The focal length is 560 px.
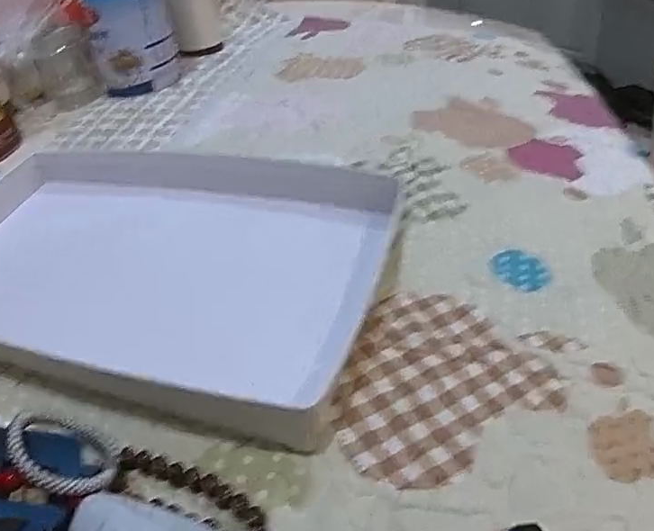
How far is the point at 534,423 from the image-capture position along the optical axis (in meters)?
0.257

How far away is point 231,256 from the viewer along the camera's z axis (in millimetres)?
362

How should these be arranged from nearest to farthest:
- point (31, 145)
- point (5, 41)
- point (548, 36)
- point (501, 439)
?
point (501, 439) → point (31, 145) → point (5, 41) → point (548, 36)

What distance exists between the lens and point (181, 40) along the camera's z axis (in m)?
0.718

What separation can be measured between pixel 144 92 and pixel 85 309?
15.67 inches

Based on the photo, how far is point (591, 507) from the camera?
220 millimetres

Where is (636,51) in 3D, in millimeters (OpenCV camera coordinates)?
(1612, -1179, 2404)

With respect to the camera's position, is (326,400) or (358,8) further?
(358,8)

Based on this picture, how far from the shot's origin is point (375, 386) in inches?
10.93

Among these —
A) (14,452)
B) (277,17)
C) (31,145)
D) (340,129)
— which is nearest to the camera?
(14,452)

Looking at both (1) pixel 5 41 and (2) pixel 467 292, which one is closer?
(2) pixel 467 292

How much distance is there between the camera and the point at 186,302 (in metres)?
0.328

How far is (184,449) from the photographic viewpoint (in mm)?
249

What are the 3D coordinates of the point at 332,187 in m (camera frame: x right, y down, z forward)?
(0.005, -0.056, 0.397)

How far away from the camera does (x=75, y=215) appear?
0.419m

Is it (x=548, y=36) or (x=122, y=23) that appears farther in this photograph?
(x=548, y=36)

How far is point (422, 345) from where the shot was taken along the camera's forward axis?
0.979ft

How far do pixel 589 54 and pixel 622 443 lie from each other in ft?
11.262

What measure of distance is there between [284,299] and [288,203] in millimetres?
104

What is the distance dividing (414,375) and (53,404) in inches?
7.82

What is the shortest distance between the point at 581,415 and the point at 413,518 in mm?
110

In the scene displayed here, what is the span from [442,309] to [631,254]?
0.170 metres

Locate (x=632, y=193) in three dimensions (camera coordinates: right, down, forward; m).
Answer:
(0.271, -0.074, 0.435)
